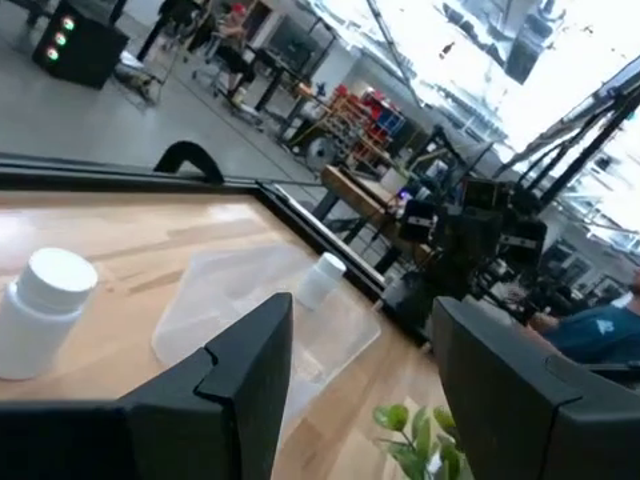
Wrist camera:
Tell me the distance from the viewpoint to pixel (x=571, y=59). About 3.700 m
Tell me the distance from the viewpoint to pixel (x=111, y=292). About 0.364 m
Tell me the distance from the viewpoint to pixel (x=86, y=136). About 2.615 m
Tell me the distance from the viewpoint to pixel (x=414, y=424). About 0.283 m
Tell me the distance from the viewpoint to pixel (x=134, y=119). About 3.372 m
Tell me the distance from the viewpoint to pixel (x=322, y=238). About 0.841 m
